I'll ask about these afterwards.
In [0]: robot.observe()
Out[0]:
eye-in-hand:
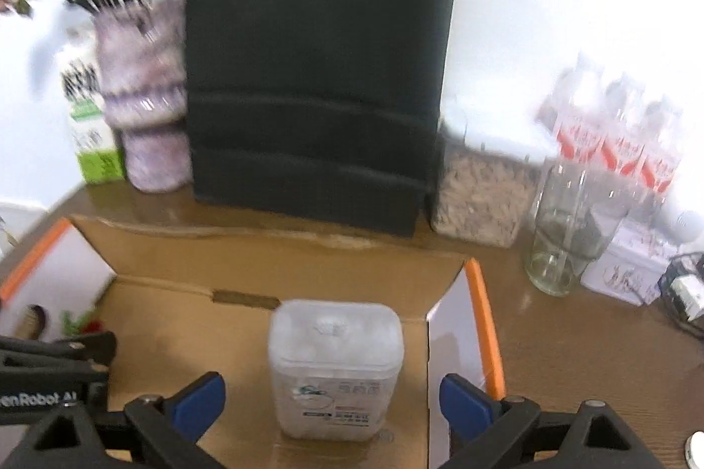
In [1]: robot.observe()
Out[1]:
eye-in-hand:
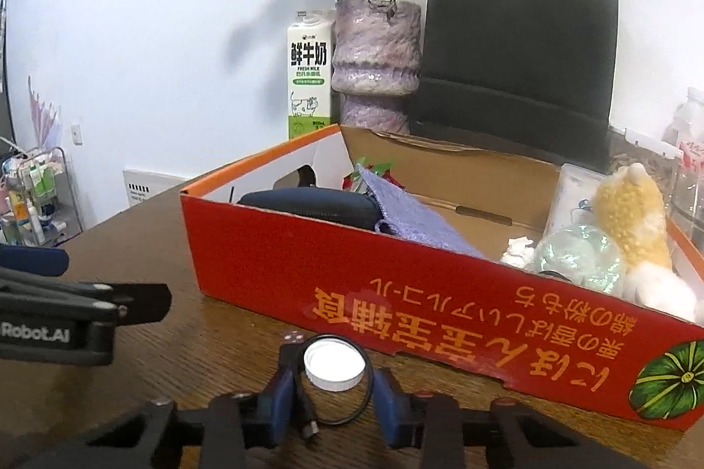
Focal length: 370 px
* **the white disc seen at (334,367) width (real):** 3.2 centimeters
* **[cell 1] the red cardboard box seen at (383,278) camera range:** 16.6 centimeters
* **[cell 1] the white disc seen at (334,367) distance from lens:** 17.7 centimeters
